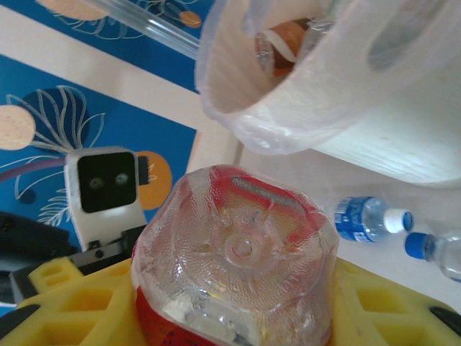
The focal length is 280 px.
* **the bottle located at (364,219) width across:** 5.9cm
